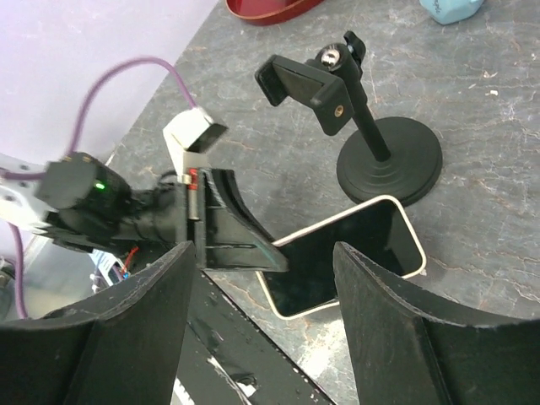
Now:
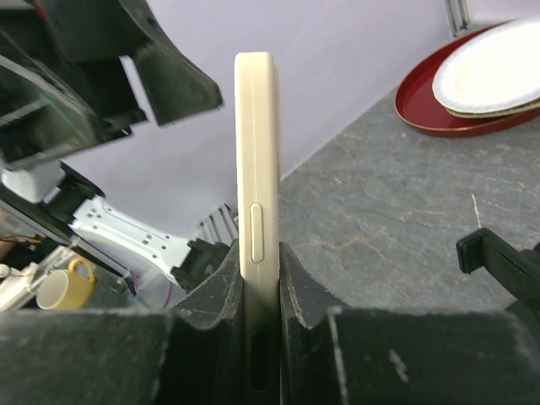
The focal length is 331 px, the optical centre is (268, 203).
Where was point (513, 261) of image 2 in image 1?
[293, 69]
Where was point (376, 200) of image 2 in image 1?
[230, 100]
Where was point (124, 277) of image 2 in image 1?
[1, 268]
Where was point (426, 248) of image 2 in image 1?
[278, 126]
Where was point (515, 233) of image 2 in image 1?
hidden
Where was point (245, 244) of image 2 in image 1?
moved
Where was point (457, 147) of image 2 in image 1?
[288, 29]
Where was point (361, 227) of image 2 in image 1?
hidden
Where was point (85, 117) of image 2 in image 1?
moved
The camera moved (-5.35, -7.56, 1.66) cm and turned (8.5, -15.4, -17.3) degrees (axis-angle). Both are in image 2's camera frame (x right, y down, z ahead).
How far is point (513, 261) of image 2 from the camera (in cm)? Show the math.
In image 1: (293, 69)
Lens distortion: small
Corrected for the turn = (293, 69) rotated by (-8.5, 15.4, 17.3) degrees = (416, 143)
Disparity in y = 143 - 261 = -118 px
Pixels from centre = 143 - 203 = -60 px
Depth = (focal length * move down - pixels from centre * move ahead) / disparity = (331 * (-7.56) - (-60) * 1.66) / (-118) = (-2502.36 - (-99.6)) / (-118) = -2402.76 / (-118) = 20.4 cm
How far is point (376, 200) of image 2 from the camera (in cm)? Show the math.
In image 1: (230, 100)
Lens distortion: small
Corrected for the turn = (230, 100) rotated by (-8.5, 15.4, 17.3) degrees = (343, 157)
Disparity in y = 157 - 200 = -43 px
Pixels from centre = 157 - 203 = -46 px
Depth = (focal length * move down - pixels from centre * move ahead) / disparity = (331 * (-7.56) - (-46) * 1.66) / (-43) = (-2502.36 - (-76.36)) / (-43) = -2426 / (-43) = 56.4 cm
